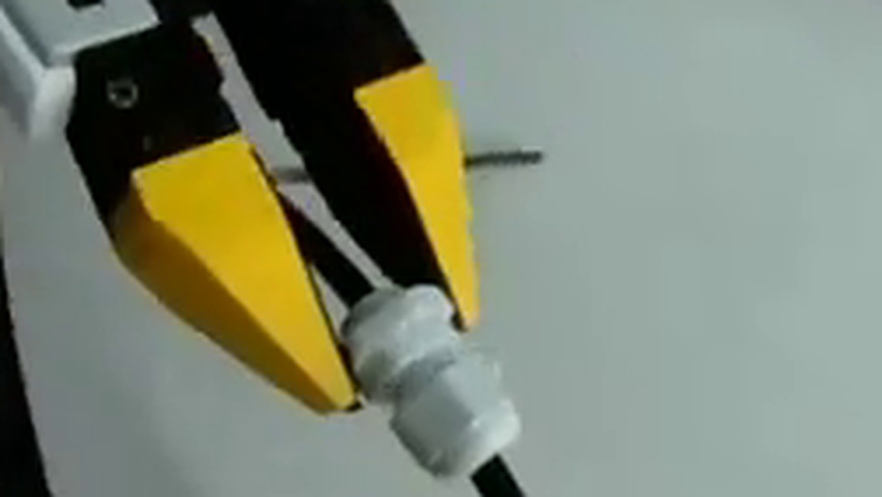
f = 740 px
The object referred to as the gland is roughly 3.0 cm long.
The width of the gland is 1.6 cm.
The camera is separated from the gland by 10.3 cm.
